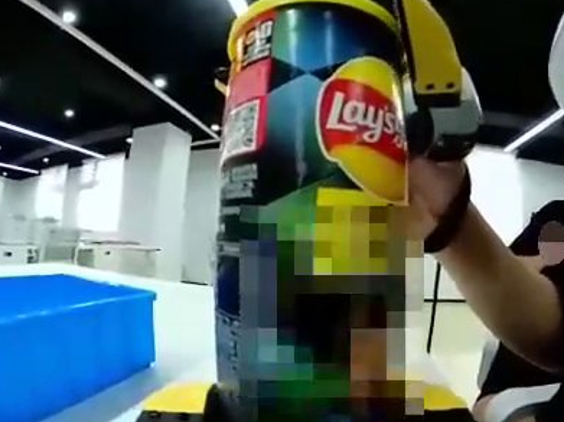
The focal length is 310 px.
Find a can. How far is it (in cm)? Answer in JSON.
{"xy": [312, 245], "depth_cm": 7.4}
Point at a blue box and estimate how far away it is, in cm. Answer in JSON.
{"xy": [71, 356], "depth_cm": 16.4}
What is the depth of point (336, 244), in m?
0.074
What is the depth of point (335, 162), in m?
0.074
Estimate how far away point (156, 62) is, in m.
2.681
